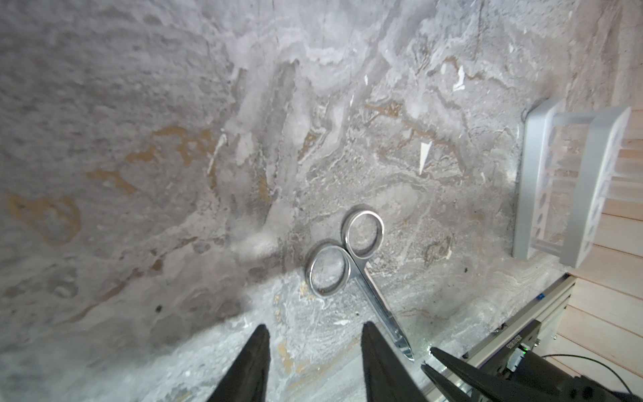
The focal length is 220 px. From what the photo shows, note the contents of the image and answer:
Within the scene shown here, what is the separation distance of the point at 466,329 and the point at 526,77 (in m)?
0.24

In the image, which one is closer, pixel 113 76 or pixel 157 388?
pixel 113 76

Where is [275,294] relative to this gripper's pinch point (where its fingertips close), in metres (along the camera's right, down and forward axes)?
(-0.019, -0.010, 0.018)

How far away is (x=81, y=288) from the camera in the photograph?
0.07 m

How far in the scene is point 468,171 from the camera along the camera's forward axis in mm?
172

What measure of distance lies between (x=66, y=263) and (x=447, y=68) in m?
0.19

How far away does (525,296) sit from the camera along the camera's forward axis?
33.7 cm

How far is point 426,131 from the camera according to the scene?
137mm

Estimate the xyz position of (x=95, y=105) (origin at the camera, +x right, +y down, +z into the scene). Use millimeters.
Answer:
(-63, -28, 65)

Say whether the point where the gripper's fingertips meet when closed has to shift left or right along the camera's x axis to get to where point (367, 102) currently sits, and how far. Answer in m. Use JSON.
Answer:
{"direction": "right", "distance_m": 0.027}

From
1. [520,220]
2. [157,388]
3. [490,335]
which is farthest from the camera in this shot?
[490,335]

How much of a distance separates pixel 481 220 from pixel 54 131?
266mm

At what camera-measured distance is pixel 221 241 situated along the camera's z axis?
0.09 metres

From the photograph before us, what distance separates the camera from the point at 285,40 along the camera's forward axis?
0.281 ft

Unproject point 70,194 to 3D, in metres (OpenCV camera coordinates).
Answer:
(-0.073, -0.004, 0.067)

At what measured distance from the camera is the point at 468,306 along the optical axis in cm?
23.9

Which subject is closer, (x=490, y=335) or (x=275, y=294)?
(x=275, y=294)

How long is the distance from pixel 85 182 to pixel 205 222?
0.117 ft

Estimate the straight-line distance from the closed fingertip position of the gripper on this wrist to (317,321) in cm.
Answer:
3.9

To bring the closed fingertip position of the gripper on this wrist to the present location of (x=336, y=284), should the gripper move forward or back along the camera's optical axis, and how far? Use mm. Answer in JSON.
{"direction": "forward", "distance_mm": 38}

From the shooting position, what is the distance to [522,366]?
1.101 ft

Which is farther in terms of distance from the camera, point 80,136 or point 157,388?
point 157,388

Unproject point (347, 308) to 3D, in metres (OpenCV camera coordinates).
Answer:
(0.021, 0.060, 0.142)

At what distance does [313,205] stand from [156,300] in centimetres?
7.3

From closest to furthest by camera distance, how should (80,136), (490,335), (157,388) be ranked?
(80,136)
(157,388)
(490,335)

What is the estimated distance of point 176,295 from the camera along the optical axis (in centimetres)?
9.0

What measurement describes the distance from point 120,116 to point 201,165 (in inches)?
1.00
